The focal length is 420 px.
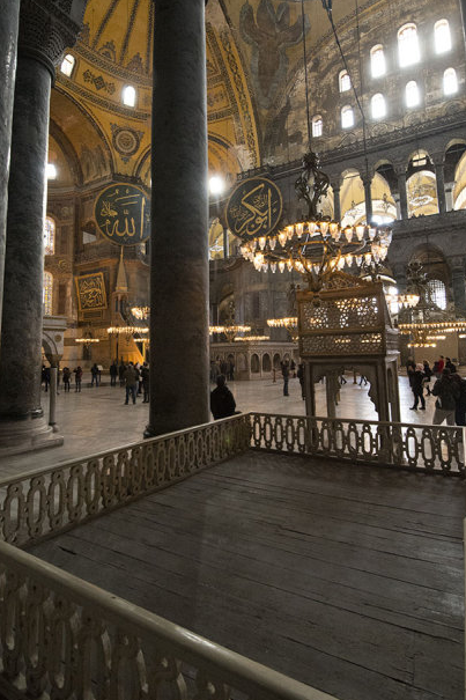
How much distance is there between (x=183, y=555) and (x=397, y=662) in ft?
4.08

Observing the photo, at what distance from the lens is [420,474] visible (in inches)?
164

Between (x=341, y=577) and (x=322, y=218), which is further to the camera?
(x=322, y=218)

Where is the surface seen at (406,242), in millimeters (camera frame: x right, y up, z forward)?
(7968, 5020, 18953)

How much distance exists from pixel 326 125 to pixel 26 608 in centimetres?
2319

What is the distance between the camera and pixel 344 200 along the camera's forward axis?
88.1 feet

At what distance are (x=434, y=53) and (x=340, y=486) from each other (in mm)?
22236

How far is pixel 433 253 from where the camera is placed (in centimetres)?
2187

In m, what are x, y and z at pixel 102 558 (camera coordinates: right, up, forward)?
(-0.78, -1.21, 2.58)

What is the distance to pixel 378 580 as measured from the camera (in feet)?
7.57

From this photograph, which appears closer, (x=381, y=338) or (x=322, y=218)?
(x=381, y=338)

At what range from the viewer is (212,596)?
2.15m

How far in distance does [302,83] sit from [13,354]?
21.2m

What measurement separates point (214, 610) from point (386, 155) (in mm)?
21153

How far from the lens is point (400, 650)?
179 cm

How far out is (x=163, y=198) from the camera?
460 cm

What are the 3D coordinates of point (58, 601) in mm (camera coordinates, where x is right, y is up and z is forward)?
(-605, -856, 1517)

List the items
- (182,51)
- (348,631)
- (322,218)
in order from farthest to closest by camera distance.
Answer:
1. (322,218)
2. (182,51)
3. (348,631)

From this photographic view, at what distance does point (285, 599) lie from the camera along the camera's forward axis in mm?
2117

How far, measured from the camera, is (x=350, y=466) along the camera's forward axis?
14.7 feet

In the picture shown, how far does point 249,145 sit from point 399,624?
22.5m

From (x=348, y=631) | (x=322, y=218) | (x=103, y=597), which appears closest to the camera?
(x=103, y=597)
